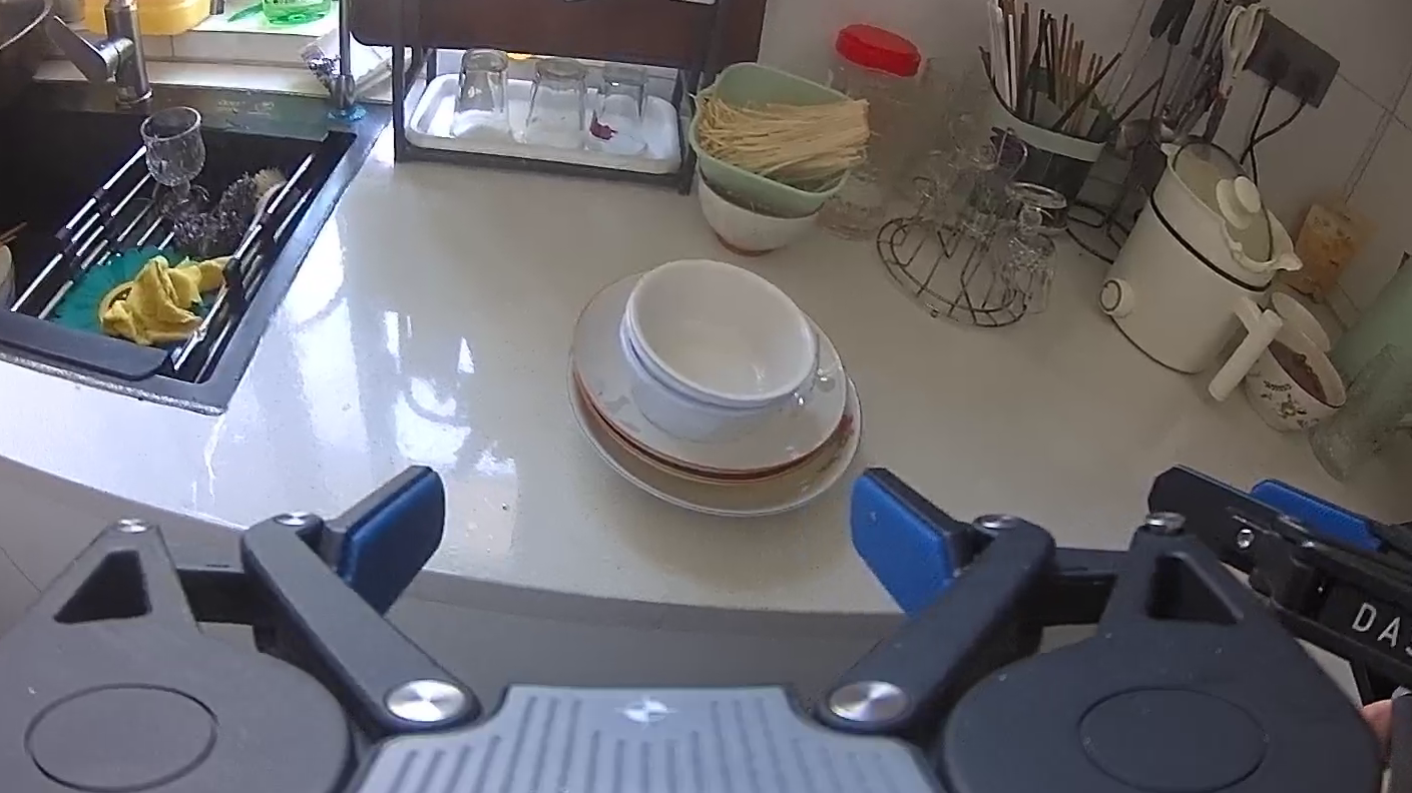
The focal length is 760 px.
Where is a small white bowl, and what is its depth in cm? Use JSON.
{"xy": [714, 332], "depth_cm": 51.4}
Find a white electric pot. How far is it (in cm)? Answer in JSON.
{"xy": [1199, 260], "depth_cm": 59.8}
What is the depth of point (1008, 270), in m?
0.621
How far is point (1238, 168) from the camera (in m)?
0.637
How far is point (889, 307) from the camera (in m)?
0.659
